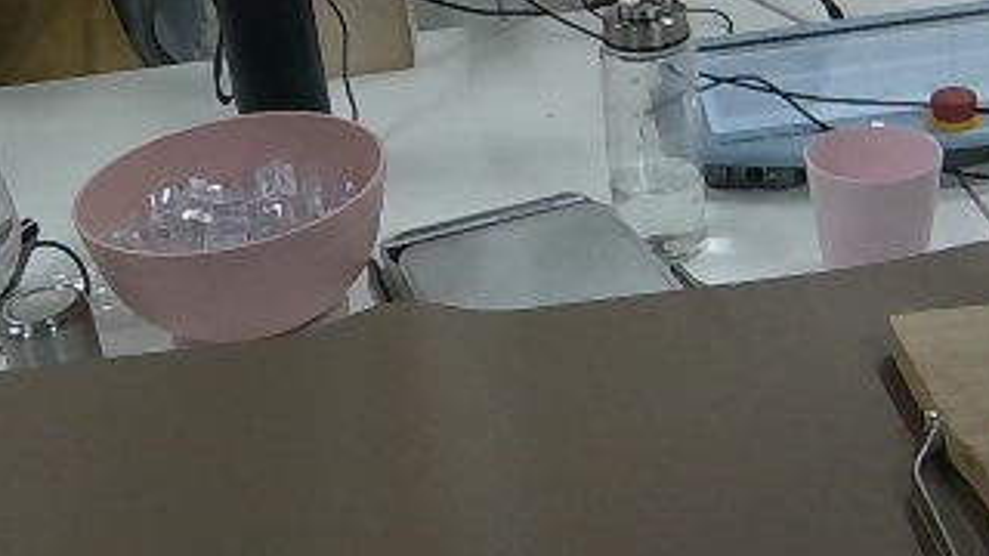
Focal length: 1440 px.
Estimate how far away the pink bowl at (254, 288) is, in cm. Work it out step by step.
Physical size: about 17.0 cm
Opposite edges: (94, 257), (382, 200)
Size in pixels = sqrt((382 - 94)^2 + (257 - 200)^2) = 294 px
Distance = focal length * physical size / size in pixels = 1440 * 17.0 / 294 = 83.3 cm
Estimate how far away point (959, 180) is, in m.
0.942
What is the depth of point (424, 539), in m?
0.548
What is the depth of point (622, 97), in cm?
87.1
